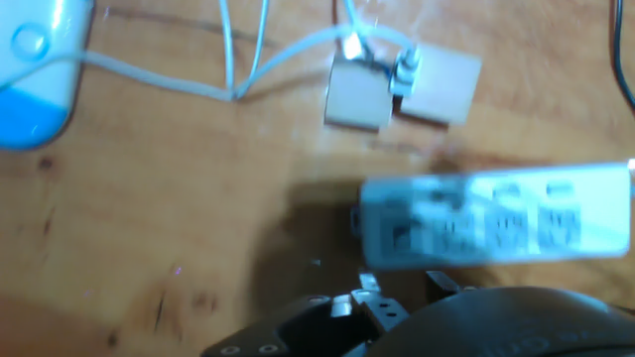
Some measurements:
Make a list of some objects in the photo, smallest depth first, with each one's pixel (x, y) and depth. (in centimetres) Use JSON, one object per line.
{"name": "white square block", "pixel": [445, 83], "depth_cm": 33.7}
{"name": "white square block", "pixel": [358, 94], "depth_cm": 33.7}
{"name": "white power strip", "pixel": [526, 215], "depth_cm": 36.2}
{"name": "white and blue device", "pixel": [34, 108], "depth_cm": 36.8}
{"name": "white cable", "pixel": [332, 33], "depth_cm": 38.2}
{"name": "white cable", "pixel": [226, 24], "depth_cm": 38.2}

